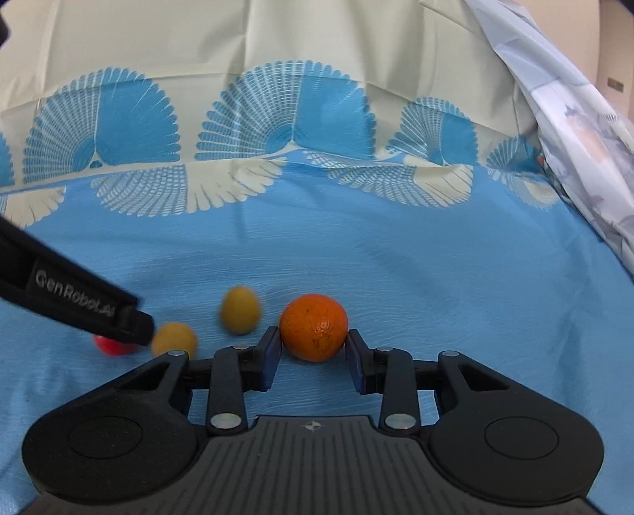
[request] Determine whether the yellow-green fruit at (241,304) is wider than 4.8 cm. Write 1 for yes and 0 for no.
[reply] 0
[request] Where along the depth axis is the yellow-green fruit at (241,304), counting from the camera?
[reply] Close to 16.3 cm.
